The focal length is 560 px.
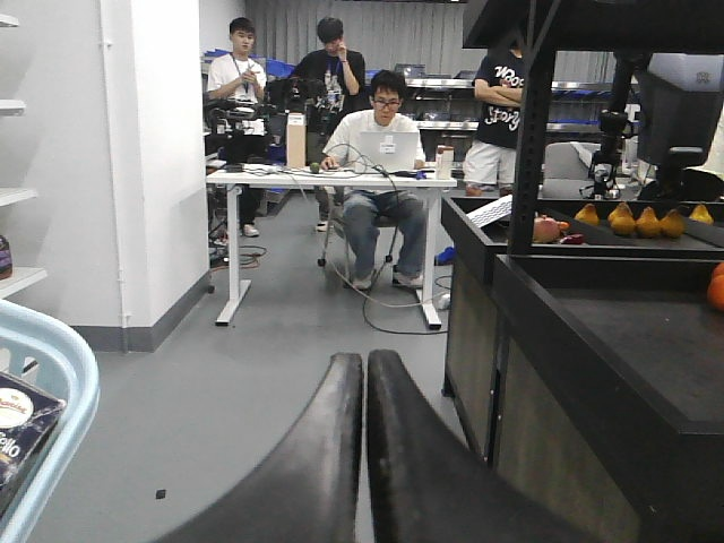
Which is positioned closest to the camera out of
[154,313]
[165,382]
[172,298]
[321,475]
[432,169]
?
[321,475]

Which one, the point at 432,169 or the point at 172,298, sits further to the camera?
the point at 432,169

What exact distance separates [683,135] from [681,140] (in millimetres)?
21

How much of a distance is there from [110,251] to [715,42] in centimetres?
223.2

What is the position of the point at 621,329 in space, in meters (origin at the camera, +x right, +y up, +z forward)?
(0.479, -0.140, 1.032)

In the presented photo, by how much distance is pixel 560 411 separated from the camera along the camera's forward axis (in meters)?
0.970

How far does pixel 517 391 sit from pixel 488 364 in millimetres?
314

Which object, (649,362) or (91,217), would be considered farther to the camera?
(91,217)

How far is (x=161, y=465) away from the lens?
1714 millimetres

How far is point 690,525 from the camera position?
22.33 inches

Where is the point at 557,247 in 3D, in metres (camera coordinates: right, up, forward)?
(0.478, 0.015, 1.362)

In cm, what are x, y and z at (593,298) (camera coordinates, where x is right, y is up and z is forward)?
(49.9, -9.6, 120.5)

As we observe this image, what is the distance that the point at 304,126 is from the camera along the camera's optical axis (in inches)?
124.88

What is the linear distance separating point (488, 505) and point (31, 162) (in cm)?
266.4

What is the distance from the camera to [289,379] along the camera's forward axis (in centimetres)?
226.8

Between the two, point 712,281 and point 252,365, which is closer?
point 712,281

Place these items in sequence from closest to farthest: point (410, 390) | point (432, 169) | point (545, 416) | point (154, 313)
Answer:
1. point (410, 390)
2. point (545, 416)
3. point (154, 313)
4. point (432, 169)

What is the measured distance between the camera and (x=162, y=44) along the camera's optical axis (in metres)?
2.499

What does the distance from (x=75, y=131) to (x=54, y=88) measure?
6.97 inches

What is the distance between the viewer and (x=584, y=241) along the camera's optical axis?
1.687m

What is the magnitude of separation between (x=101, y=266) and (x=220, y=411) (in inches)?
35.00

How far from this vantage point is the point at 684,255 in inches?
52.62

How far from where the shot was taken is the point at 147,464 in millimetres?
1718
